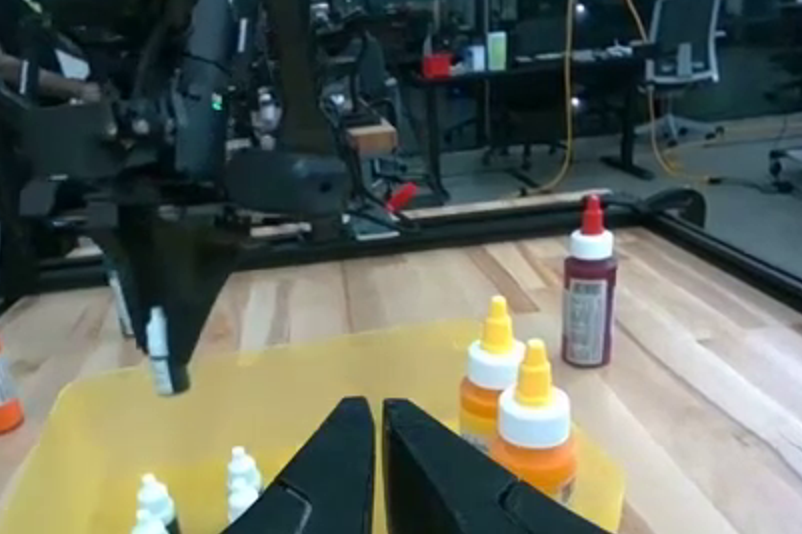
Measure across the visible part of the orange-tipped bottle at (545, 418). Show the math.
Real size ~ 2.6 cm
Opposite edges: (500, 410), (571, 424)
Size in pixels = sqrt((571 - 500)**2 + (424 - 410)**2) = 72 px
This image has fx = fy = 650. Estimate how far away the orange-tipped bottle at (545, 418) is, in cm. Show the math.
Distance = focal length * real size / size in pixels = 650 * 2.6 / 72 = 23.5 cm
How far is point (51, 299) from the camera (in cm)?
74.4
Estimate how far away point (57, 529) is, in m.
0.32
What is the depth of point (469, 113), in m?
4.12
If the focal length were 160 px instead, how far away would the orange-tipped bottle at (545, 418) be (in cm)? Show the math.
Distance = focal length * real size / size in pixels = 160 * 2.6 / 72 = 5.8 cm
